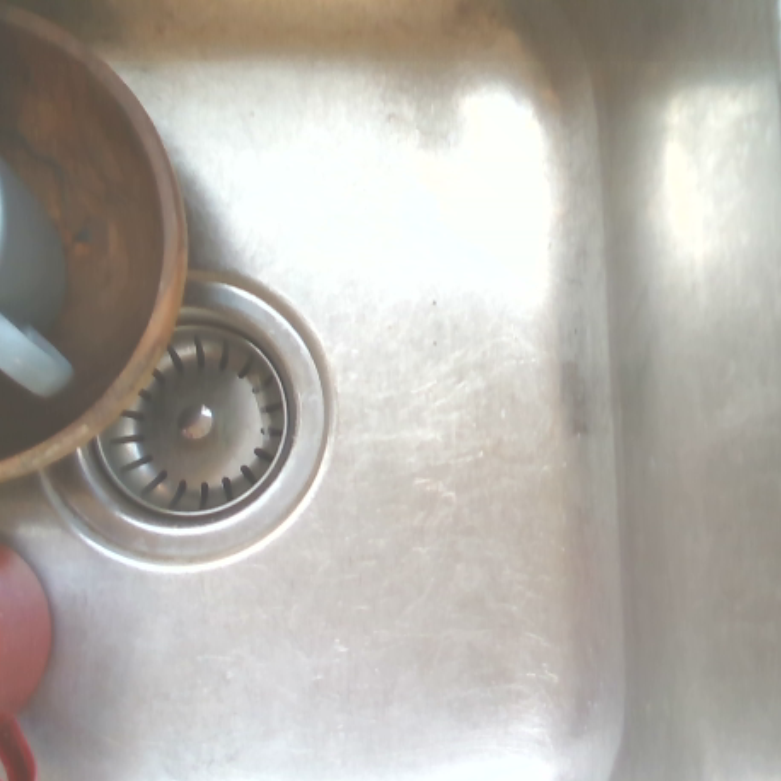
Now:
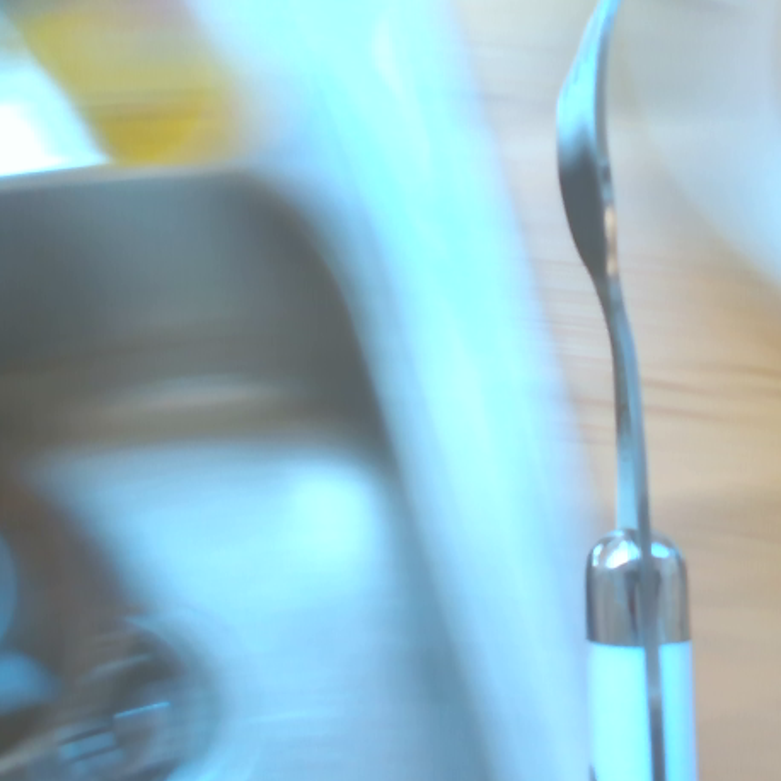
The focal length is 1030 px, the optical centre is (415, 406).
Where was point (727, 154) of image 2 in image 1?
out of view
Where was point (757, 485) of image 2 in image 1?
out of view
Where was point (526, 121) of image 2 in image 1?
out of view
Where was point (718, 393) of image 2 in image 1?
out of view
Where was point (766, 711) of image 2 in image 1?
out of view
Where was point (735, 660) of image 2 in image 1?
out of view
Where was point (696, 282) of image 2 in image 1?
out of view
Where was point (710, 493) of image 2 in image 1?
out of view
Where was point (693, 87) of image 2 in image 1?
out of view
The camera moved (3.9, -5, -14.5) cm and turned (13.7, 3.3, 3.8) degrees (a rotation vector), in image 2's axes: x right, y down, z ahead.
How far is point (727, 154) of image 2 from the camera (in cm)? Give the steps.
Same point in image 1: out of view, so can't triangulate
Estimated depth ~ 40.4 cm
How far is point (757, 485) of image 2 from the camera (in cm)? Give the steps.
Same point in image 1: out of view, so can't triangulate
Estimated depth ~ 36.7 cm
